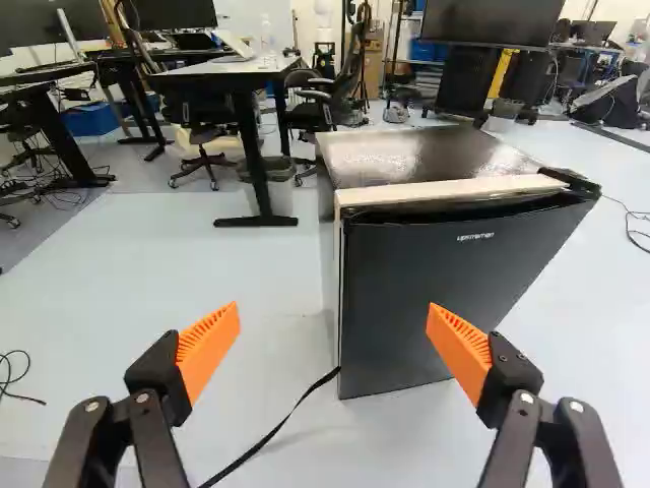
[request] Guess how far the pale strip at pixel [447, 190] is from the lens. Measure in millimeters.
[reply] 417 mm
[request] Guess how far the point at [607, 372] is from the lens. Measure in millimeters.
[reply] 945 mm
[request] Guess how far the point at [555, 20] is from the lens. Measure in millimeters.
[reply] 2505 mm
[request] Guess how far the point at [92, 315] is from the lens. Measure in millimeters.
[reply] 1111 mm
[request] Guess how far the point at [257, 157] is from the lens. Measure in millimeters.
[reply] 1251 mm
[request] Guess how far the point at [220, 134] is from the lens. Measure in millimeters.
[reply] 1814 mm
